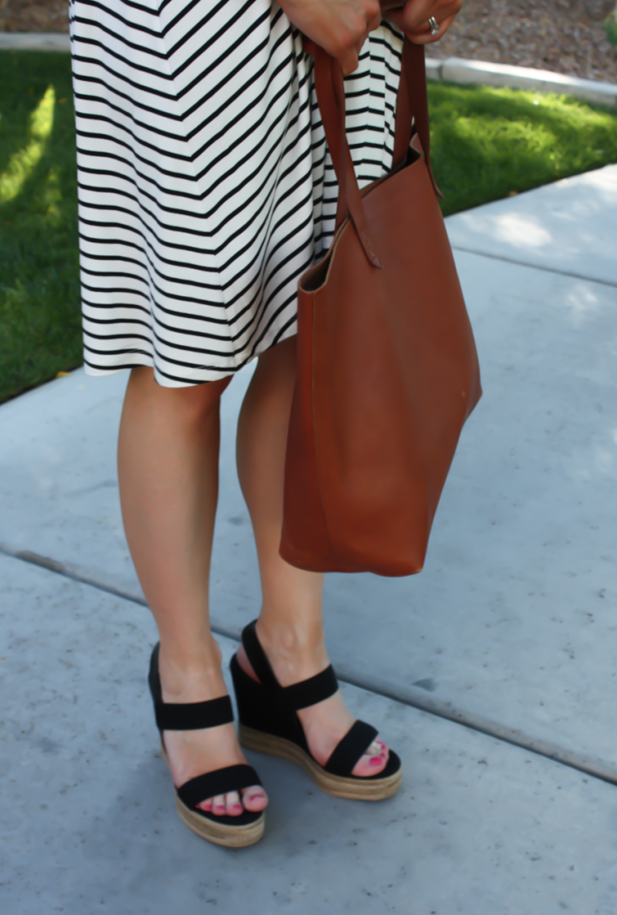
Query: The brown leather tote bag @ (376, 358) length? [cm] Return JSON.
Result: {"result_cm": 58}
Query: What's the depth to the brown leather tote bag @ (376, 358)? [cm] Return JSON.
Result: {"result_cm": 153}
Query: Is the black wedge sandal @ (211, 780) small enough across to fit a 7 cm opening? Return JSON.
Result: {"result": false}
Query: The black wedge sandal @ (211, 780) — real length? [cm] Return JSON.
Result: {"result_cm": 27}
